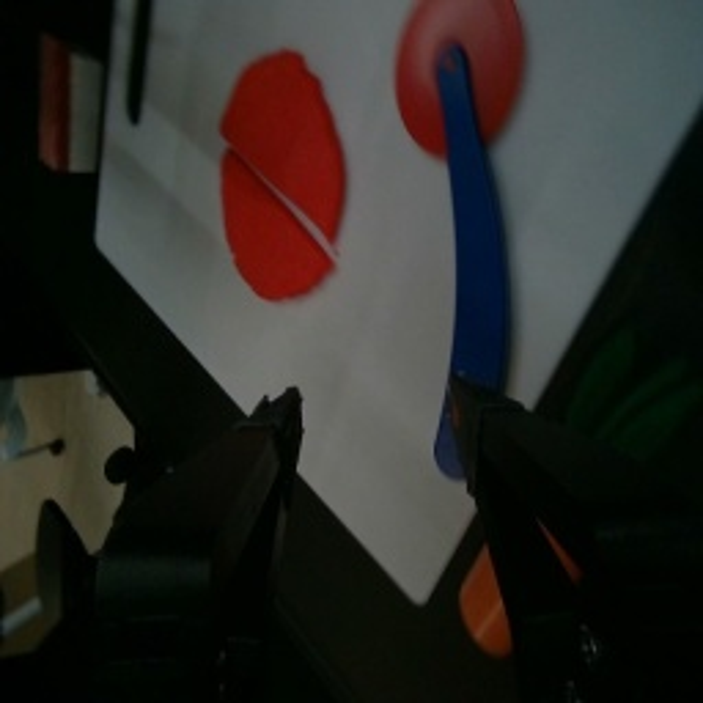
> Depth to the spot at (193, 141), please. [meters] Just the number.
0.301
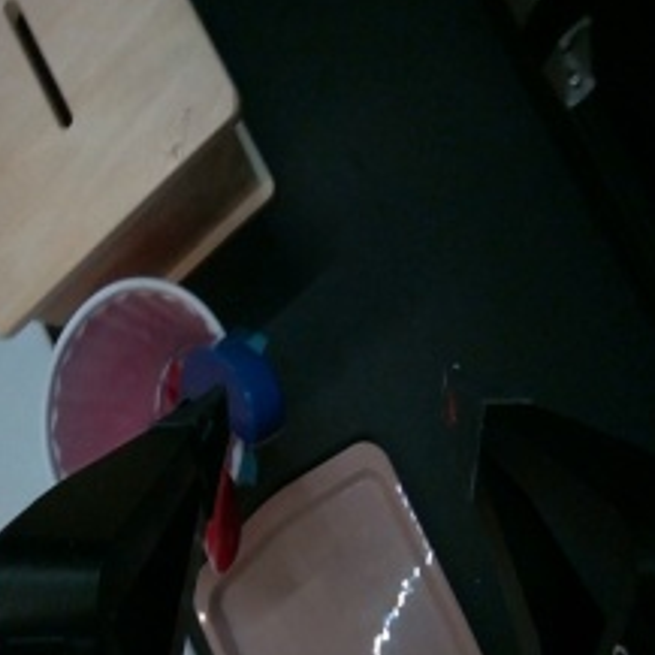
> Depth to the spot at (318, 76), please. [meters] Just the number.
0.333
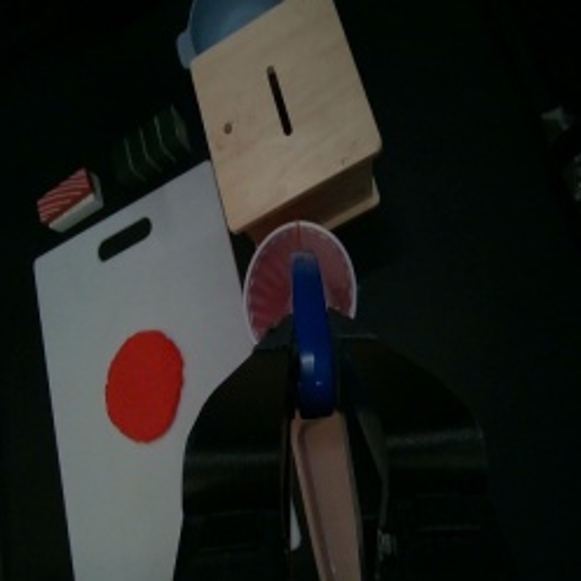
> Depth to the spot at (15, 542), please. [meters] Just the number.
0.462
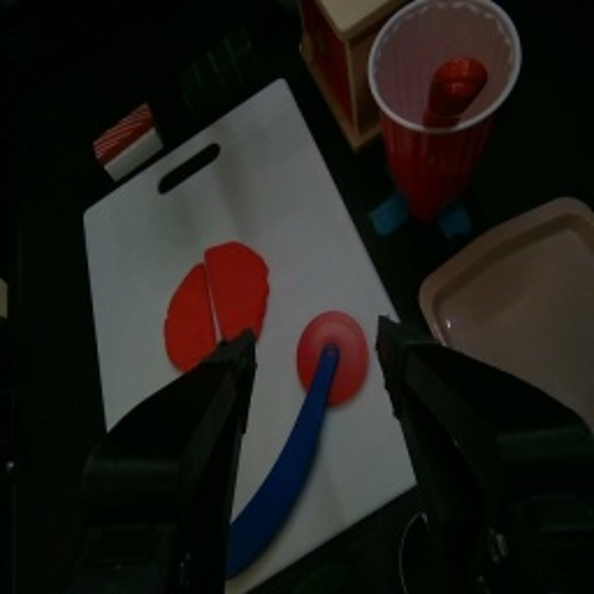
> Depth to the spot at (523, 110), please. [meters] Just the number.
0.346
